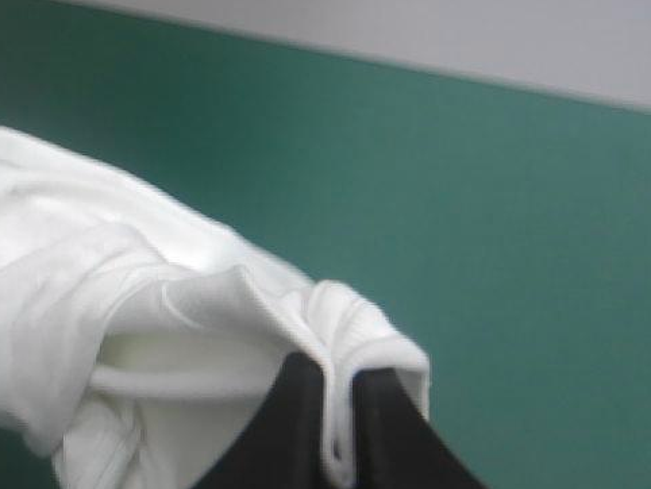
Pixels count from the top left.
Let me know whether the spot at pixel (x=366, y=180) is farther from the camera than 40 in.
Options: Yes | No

No

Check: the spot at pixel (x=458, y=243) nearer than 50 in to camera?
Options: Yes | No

Yes

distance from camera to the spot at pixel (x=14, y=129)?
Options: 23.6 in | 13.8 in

23.6 in

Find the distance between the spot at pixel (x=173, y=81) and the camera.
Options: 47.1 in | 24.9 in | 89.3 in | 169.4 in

24.9 in

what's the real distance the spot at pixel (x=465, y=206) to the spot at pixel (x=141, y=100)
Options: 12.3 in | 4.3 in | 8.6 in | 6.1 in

12.3 in

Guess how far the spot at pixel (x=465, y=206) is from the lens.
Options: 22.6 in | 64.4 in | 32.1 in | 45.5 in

22.6 in

